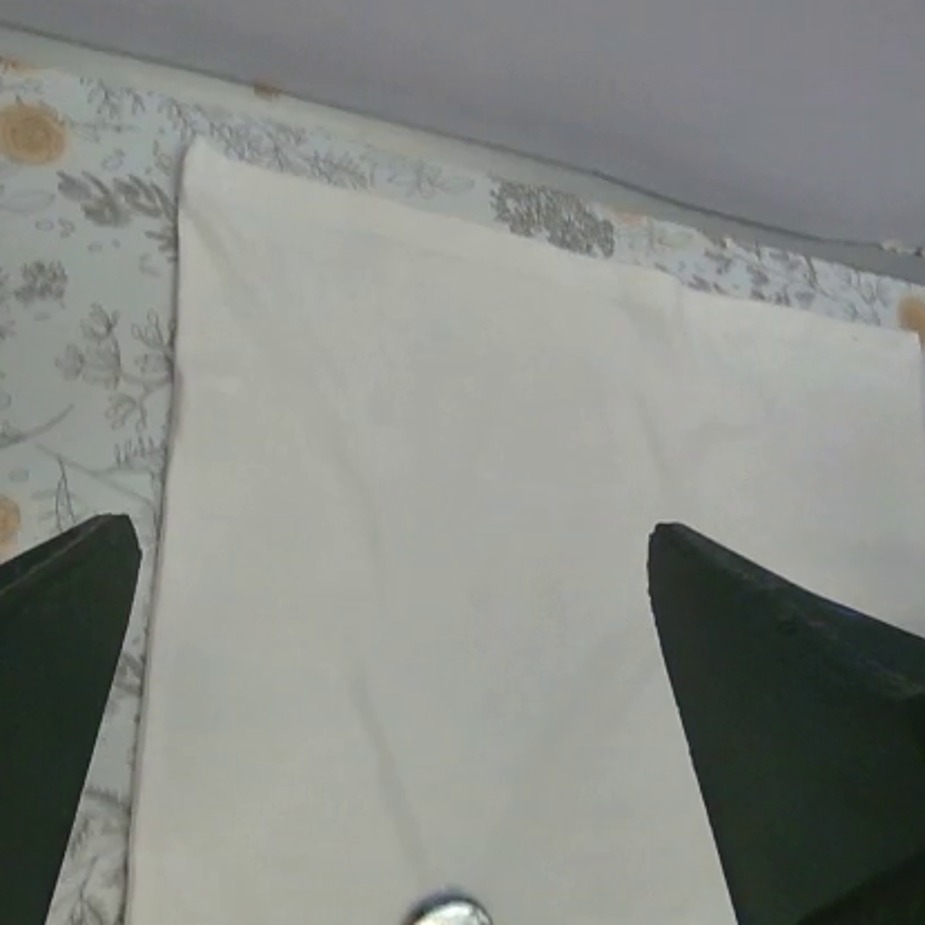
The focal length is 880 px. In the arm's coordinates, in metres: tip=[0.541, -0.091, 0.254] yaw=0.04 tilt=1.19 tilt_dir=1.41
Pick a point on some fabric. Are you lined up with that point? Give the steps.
Fabric: at (442, 424)
Going straight down, the gripper lands at: (135, 613)
Error right in the image ≈ 0.137 m
Error up in the image ≈ 0.095 m
Image right, in the arm's axes = (cos(yaw), sin(yaw)) = (cos(0.04), sin(0.04)) = (0.999, 0.040)
Image up, in the arm's axes = (-sin(yaw), cos(yaw)) = (-0.040, 0.999)
Move = error right · image right + error up · image up = 0.137 · (0.999, 0.040) + 0.095 · (-0.040, 0.999) = (0.133, 0.100) m
New position = tip + move = (0.541, -0.091) + (0.133, 0.100) = (0.674, 0.009) m
Distance to move = √(0.133² + 0.100²) = 0.166 m
Lined up (within 0.02 m)? 0.166 ≥ 0.02, so no
